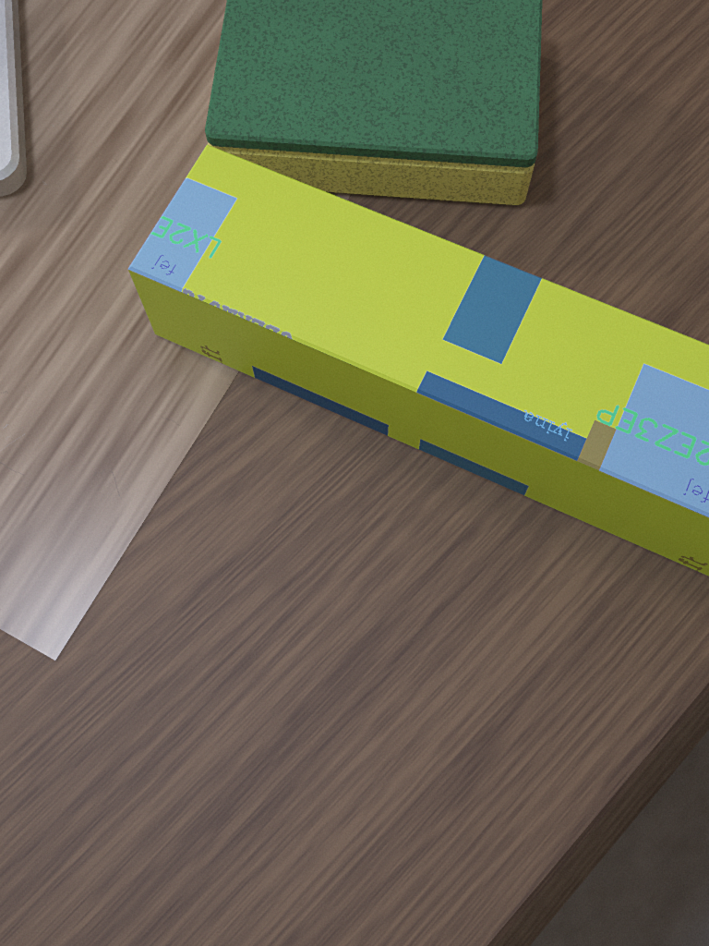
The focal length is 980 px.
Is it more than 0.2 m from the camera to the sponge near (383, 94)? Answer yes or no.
Yes
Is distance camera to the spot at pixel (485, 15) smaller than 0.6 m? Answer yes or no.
Yes
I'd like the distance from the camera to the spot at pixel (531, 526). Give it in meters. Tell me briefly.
I'd say 0.301 m.
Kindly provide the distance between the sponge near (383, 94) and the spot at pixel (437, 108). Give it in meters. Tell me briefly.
Around 0.018 m, point to point.
